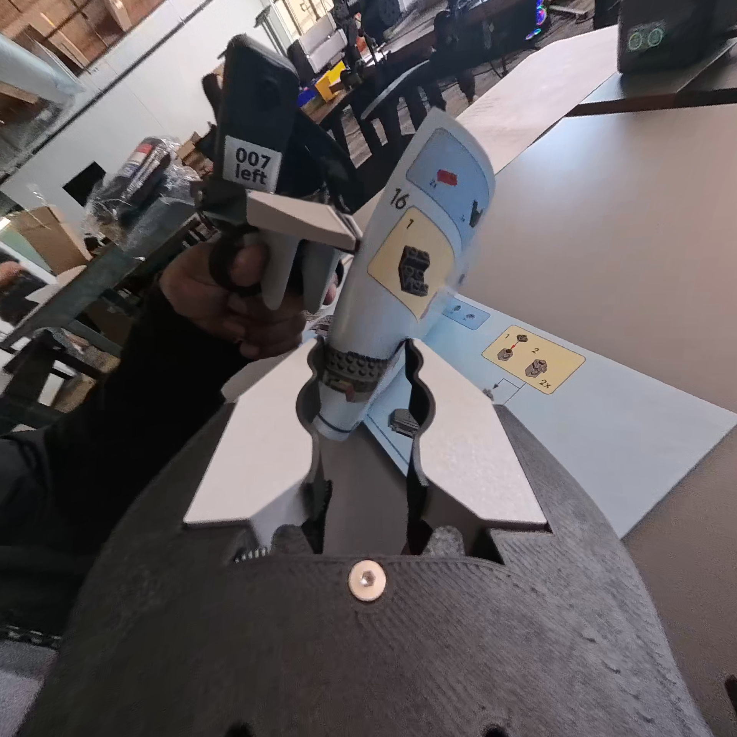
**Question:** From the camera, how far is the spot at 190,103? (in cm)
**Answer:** 499.3 cm

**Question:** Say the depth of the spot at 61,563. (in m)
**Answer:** 0.221 m

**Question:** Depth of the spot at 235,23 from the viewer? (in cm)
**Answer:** 471.2 cm

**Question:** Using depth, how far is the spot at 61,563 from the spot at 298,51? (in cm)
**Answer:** 170.4 cm

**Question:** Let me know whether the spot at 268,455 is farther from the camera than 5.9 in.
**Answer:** Nope

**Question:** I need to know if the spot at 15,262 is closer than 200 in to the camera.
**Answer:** Yep

